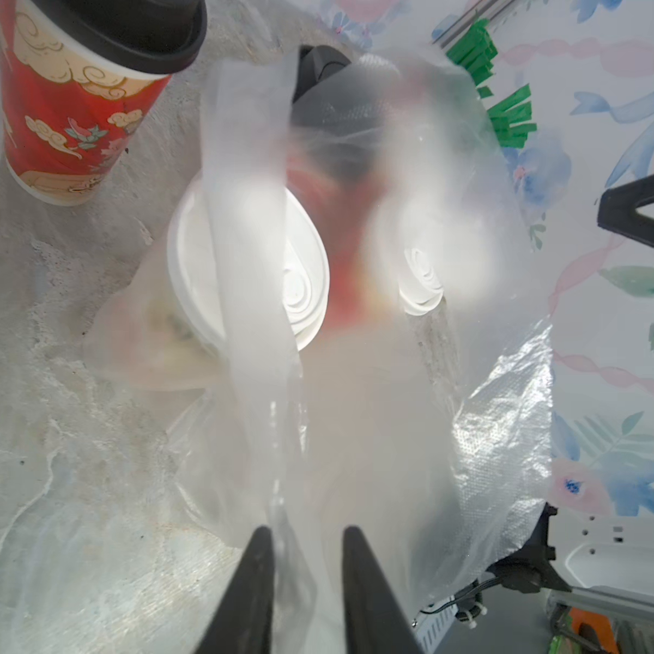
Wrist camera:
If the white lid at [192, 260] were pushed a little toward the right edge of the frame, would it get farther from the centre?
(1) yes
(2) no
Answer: 2
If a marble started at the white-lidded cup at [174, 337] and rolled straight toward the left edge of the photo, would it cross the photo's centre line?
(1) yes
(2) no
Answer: 2
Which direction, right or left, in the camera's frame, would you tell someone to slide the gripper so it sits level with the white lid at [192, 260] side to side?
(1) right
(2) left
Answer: 2
